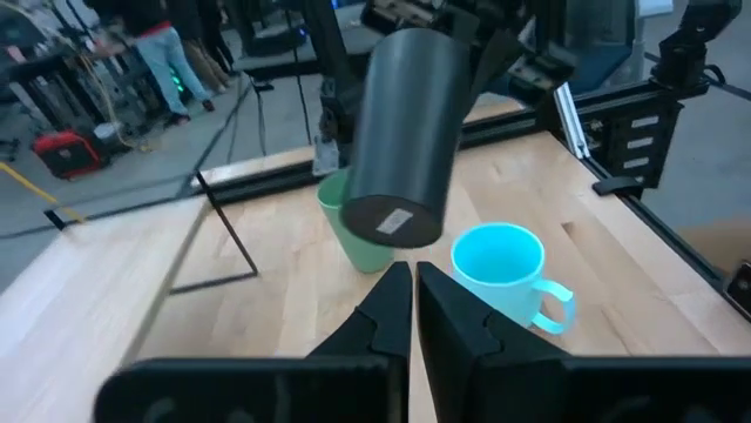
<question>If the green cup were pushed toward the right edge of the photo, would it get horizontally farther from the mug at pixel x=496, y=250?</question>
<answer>No</answer>
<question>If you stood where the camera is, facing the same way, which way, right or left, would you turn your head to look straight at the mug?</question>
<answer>Right</answer>
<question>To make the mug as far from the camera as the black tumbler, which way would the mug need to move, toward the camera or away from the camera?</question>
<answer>Toward the camera</answer>
